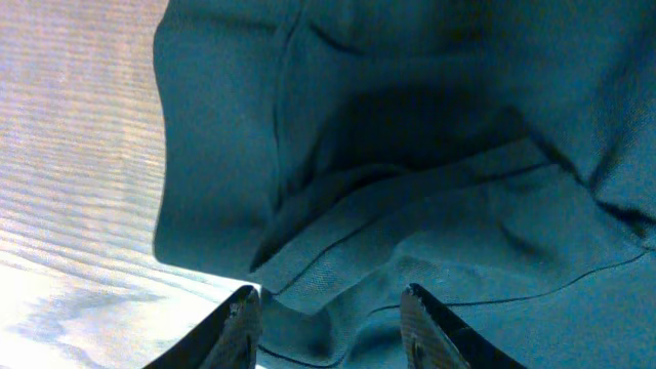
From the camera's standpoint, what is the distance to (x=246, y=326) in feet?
0.277

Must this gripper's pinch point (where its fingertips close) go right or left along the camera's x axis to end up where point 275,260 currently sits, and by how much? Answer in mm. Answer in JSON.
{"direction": "left", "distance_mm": 24}

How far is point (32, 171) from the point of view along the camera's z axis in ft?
0.633

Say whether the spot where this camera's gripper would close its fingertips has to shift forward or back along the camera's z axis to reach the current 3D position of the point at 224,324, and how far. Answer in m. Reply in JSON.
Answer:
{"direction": "back", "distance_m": 0.026}

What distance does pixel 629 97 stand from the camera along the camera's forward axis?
14.7cm

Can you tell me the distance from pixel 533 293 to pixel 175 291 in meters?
0.191

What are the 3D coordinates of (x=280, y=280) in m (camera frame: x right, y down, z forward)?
(-0.022, 0.042, 0.149)

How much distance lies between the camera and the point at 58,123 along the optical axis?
18.6cm

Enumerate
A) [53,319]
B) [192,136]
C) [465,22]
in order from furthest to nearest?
[53,319] → [192,136] → [465,22]

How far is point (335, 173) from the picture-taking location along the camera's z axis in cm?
16.7

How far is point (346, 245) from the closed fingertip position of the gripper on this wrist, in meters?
0.054

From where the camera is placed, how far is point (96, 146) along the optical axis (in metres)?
0.186

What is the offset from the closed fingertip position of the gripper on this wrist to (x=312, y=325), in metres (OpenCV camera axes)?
(-0.008, 0.032, 0.061)

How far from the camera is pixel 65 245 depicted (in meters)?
0.197

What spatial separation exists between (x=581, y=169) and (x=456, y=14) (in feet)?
0.305

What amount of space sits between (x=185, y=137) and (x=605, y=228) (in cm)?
21.1

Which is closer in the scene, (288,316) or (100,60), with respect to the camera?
(288,316)

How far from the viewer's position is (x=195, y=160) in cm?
17.8

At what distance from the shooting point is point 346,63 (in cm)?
16.0

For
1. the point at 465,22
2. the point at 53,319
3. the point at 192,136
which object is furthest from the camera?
the point at 53,319

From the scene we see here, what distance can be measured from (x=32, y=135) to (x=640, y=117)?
0.312m

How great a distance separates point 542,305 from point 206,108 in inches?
7.70

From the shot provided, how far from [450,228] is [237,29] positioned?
0.139 metres

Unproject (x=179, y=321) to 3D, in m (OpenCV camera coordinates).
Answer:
(-0.089, 0.080, 0.195)

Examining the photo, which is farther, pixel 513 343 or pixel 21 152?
pixel 21 152

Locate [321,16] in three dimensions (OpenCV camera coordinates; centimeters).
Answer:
(-0.4, -8.0, 15.7)

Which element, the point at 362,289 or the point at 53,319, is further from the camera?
the point at 53,319
